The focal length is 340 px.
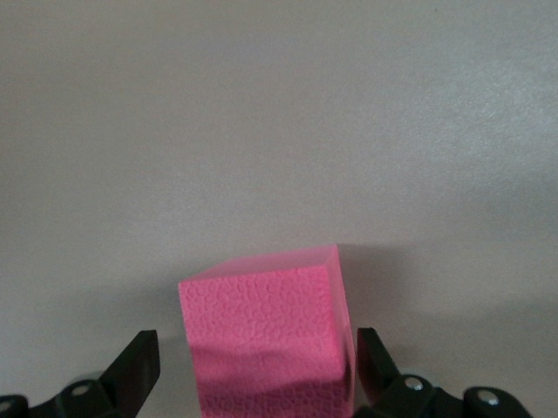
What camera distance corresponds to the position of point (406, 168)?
170 mm

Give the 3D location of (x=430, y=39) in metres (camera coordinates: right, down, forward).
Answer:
(0.075, -0.086, 0.168)

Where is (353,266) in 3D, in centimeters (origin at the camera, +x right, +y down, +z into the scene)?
(3.8, 3.0, 17.6)

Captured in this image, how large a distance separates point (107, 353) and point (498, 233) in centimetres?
23.2

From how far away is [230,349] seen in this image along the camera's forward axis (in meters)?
0.126

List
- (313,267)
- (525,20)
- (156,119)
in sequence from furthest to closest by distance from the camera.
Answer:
(156,119)
(525,20)
(313,267)

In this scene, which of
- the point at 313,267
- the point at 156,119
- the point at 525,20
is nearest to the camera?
the point at 313,267

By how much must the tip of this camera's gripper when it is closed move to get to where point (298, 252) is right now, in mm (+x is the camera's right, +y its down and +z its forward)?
(20, -38, 10)

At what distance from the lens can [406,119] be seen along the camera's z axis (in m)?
0.170

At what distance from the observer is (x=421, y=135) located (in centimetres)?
16.9

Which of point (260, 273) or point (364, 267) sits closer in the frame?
point (260, 273)

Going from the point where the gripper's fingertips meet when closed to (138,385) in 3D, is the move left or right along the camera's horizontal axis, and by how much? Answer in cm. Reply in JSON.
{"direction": "left", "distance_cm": 4.3}

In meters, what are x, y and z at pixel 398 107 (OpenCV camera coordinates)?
(0.060, -0.052, 0.171)

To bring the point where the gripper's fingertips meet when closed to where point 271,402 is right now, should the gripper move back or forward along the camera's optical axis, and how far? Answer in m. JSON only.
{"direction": "back", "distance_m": 0.041}

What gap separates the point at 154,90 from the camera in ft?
0.662

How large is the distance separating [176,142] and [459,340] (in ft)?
0.608

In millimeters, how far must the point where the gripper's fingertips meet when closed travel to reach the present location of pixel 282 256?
39

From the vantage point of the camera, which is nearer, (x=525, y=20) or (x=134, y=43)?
(x=525, y=20)

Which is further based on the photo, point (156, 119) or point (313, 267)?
point (156, 119)

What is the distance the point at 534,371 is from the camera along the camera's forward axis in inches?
6.20

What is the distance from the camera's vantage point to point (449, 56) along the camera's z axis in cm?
16.6

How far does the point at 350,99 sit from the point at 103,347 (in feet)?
0.687

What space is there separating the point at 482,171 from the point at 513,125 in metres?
0.025

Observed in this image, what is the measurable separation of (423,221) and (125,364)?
14.5 cm

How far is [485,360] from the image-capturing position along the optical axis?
0.532 feet

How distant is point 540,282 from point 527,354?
35 mm

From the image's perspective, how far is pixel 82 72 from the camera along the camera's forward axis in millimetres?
213
